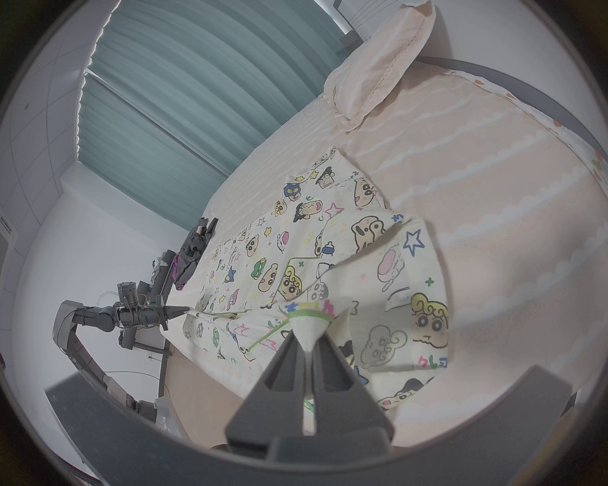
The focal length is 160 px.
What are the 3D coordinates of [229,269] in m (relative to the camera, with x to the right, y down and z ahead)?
(-0.207, 0.073, 0.429)

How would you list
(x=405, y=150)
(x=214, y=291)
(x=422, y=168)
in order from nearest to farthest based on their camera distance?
(x=422, y=168), (x=405, y=150), (x=214, y=291)

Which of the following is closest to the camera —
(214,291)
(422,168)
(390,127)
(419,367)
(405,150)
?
(419,367)

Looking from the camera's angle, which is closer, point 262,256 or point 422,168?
point 422,168

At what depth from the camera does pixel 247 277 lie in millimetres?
342

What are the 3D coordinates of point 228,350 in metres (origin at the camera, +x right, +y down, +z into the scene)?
(-0.141, 0.201, 0.256)

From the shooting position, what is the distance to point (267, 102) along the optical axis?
1130 millimetres

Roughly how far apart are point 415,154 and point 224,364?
50.4cm

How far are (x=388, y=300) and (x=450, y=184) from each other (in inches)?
6.28

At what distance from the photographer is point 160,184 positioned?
1702mm

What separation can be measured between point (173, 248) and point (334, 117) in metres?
2.99

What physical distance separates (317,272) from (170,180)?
242.2 centimetres

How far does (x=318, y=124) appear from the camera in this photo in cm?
51.7

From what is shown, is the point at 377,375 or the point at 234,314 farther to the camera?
the point at 234,314

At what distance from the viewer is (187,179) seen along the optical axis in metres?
1.70

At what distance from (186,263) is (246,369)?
74.9 centimetres

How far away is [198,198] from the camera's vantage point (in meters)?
1.94

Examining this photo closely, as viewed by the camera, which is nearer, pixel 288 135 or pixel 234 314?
pixel 234 314

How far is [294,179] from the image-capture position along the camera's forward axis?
374mm

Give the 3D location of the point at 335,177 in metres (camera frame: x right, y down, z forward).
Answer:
(0.056, -0.115, 0.274)

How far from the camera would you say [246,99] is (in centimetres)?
109.0

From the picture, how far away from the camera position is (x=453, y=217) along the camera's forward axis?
13.8 centimetres

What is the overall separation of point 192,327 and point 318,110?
3.245 ft
